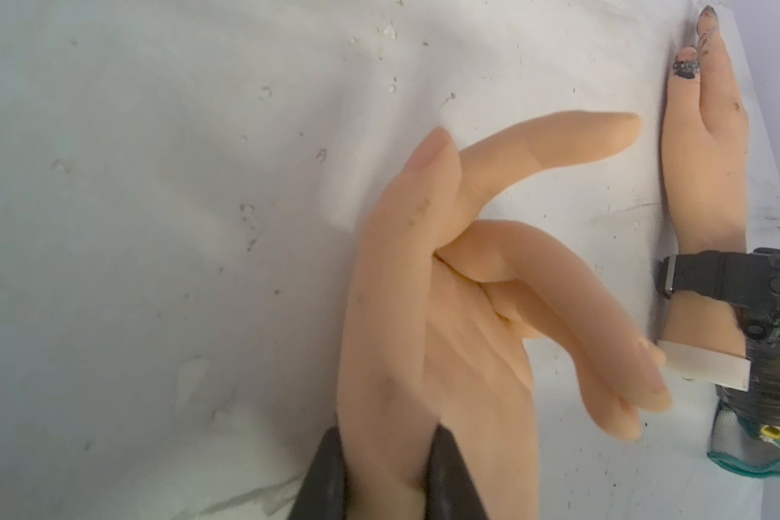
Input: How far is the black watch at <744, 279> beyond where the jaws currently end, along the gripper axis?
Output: 14.1 centimetres
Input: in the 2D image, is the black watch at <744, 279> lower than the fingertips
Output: no
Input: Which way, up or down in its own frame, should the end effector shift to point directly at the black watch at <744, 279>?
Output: down
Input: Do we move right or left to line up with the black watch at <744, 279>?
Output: right
